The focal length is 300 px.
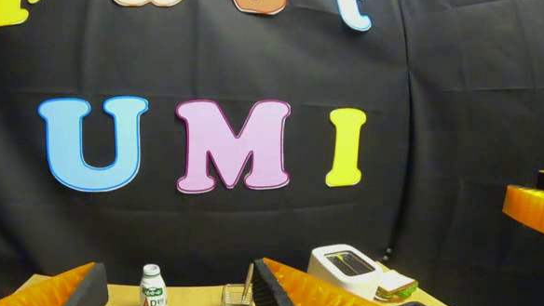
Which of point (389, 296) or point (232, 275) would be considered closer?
point (389, 296)

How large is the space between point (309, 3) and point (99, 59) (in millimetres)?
788

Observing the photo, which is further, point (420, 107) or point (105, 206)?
point (420, 107)

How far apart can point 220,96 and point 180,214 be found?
43.6 cm

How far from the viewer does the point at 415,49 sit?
1.127 meters

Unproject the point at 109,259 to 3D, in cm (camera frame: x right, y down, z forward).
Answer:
(-48.6, 40.7, 79.5)

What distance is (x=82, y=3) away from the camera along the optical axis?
702mm

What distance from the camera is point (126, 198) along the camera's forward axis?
80.9 cm

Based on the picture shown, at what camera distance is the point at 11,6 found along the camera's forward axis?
0.597 metres

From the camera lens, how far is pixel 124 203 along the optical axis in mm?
808

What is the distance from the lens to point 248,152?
93.6cm

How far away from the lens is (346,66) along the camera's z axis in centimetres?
104.3

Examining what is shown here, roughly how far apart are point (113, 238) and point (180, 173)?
1.058 ft

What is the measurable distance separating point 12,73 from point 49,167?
0.375 m

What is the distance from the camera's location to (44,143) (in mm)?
690

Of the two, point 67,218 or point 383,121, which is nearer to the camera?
point 67,218

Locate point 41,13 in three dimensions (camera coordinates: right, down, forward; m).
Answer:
(-0.713, -0.526, 0.649)
